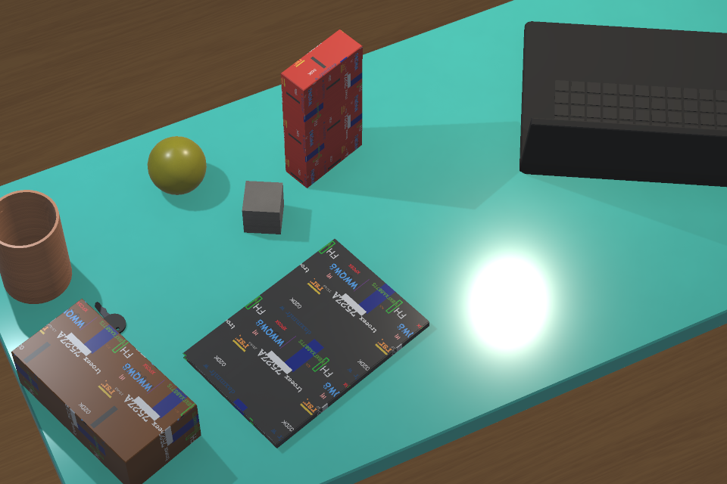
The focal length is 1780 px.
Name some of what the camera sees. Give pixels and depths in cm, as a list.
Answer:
- box [107, 394]: 180.9 cm

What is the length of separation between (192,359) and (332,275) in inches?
7.25

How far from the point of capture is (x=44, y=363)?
1.831 m

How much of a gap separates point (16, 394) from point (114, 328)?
0.957m

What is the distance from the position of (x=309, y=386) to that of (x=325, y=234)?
0.205 meters

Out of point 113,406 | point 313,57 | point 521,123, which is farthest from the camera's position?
point 521,123

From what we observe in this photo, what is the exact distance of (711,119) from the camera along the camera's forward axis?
2.088m

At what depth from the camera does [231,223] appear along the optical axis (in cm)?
201.4

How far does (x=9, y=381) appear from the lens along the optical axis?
111.94 inches

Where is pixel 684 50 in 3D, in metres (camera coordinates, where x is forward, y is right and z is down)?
(2.151, 0.389, -0.232)

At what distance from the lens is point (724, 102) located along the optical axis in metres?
2.104

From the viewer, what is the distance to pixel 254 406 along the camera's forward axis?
186.5 cm

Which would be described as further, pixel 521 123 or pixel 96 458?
pixel 521 123

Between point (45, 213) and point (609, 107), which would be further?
point (609, 107)

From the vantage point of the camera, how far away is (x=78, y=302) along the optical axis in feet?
6.150

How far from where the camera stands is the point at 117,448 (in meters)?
1.774

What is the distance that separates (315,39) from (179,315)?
1407 mm

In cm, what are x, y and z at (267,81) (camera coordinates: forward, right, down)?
(321.0, -17.3, -29.0)
